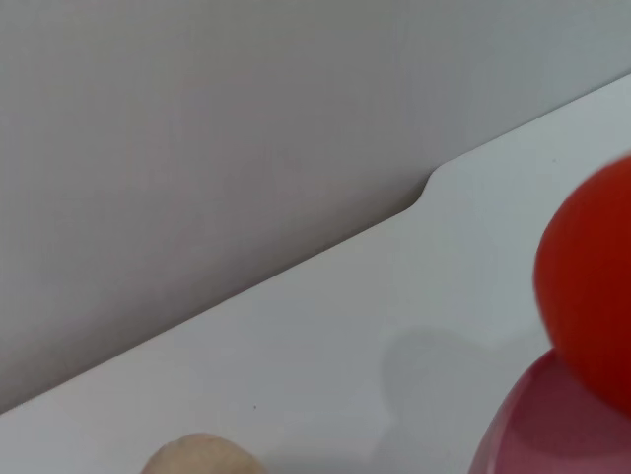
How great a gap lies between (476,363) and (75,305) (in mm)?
229

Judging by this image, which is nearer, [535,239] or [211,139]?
[211,139]

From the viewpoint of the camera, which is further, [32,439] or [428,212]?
[428,212]

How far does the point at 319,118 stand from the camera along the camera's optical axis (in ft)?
1.201

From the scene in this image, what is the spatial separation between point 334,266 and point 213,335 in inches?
3.65

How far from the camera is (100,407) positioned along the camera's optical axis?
32.8 centimetres

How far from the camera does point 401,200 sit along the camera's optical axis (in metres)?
0.474

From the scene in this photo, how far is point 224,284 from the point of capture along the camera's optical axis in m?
0.407

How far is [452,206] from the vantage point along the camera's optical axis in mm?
440

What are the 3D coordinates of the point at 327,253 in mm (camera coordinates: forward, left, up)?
(407, -13, -9)

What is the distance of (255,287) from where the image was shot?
387mm

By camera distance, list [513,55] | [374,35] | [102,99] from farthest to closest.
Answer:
[513,55], [374,35], [102,99]

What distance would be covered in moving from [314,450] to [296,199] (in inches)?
6.40

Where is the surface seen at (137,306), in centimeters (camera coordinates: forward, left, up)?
(37.1, 10.5, -4.1)

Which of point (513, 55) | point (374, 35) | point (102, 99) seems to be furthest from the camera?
point (513, 55)

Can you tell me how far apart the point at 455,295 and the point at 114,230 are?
8.17 inches

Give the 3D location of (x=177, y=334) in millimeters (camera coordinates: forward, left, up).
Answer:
(361, 78, -57)

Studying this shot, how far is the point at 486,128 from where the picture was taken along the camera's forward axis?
19.12 inches

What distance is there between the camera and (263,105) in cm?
33.4

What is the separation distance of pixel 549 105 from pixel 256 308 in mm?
325

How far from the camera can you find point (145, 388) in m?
0.336

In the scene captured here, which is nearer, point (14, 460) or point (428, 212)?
point (14, 460)

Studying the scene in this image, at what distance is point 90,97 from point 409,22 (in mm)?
193
